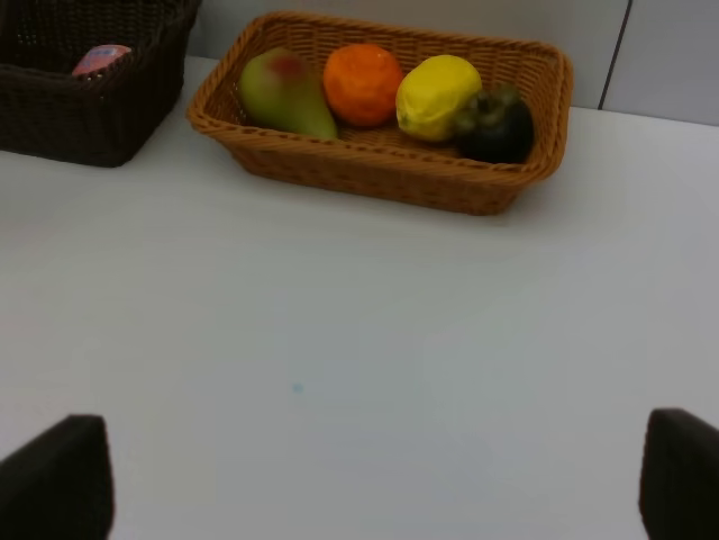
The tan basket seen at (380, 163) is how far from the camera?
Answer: Somewhere near 50.2 centimetres.
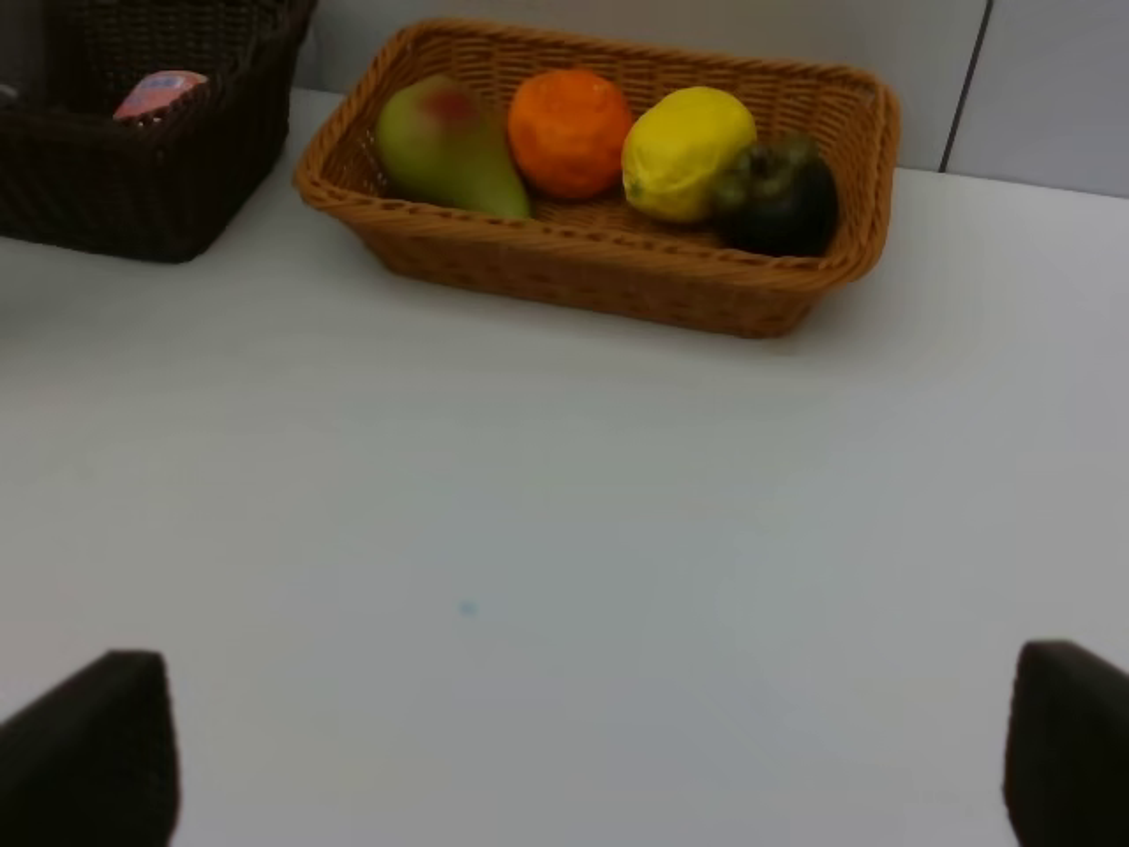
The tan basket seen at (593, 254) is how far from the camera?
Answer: Somewhere near 50.2 centimetres.
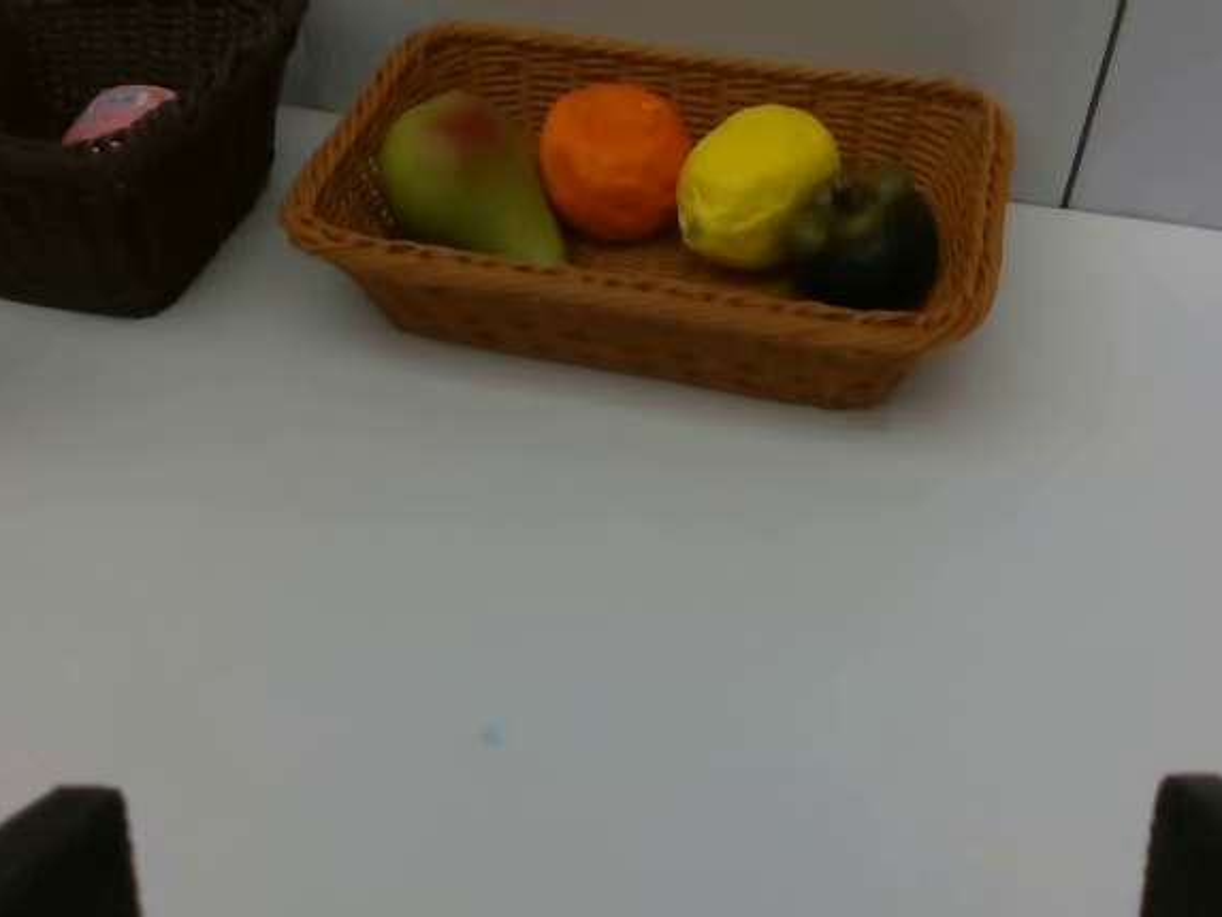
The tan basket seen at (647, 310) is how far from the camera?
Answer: Somewhere near 50.2 centimetres.
